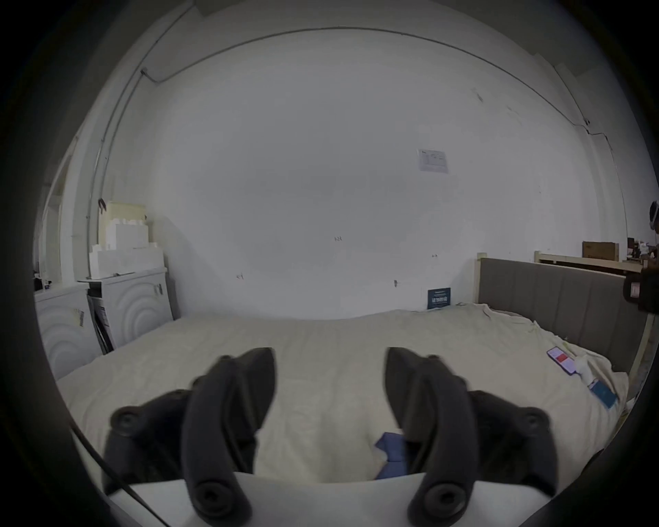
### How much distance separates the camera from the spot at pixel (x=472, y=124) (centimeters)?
Roughly 100.8 cm from the viewpoint.

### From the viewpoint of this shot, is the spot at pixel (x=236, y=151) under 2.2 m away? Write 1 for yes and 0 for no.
1

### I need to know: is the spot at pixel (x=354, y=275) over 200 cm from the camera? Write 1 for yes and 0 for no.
0

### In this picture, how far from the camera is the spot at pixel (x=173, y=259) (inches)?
46.8 in, roughly.

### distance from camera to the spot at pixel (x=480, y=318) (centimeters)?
78.9 cm, roughly.

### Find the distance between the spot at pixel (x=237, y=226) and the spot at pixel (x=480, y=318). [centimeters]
I'd say 151.7 cm.

